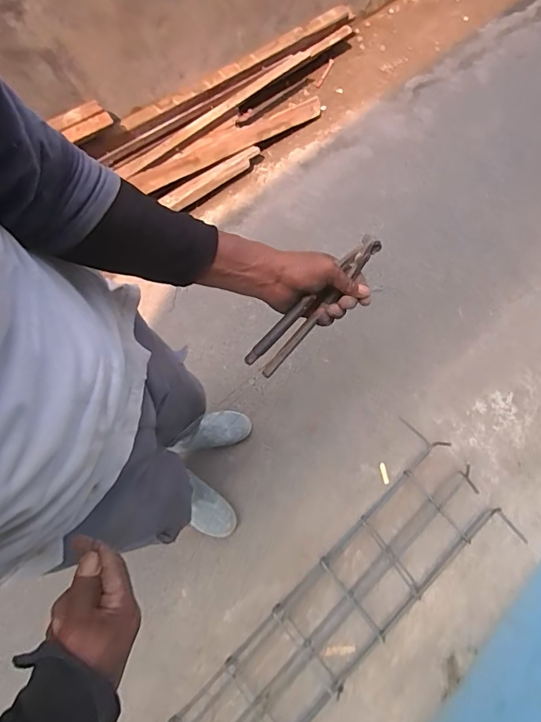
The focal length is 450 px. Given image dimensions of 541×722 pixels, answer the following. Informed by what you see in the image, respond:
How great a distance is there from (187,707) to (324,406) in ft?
2.680

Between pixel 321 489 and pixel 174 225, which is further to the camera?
pixel 321 489

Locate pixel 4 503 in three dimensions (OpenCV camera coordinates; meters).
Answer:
(-0.185, 0.096, 0.352)

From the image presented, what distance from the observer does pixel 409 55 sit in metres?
1.843

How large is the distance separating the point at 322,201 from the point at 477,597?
4.423 feet

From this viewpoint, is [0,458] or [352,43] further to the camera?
[352,43]

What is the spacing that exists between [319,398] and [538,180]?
4.029 feet

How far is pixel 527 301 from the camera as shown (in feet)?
4.716

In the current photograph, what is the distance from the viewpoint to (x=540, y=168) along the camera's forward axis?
63.27 inches

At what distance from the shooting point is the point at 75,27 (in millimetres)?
1256

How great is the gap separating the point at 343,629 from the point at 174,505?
738 mm

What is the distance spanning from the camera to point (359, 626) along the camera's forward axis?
4.176 ft

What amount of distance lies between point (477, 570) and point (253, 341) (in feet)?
3.031

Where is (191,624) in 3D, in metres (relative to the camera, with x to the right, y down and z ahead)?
(-0.196, 0.677, 1.301)

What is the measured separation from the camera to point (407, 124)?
1.695 metres

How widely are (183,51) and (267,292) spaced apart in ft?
4.727

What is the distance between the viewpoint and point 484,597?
3.943 ft

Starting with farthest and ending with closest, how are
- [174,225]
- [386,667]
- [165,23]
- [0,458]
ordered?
[165,23] > [386,667] > [174,225] > [0,458]

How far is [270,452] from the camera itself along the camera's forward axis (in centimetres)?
138.6

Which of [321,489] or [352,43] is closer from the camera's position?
[321,489]

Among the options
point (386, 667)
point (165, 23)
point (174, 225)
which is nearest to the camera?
point (174, 225)

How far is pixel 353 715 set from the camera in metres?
1.217

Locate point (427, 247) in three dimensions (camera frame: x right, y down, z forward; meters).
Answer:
(0.573, -0.418, 1.538)
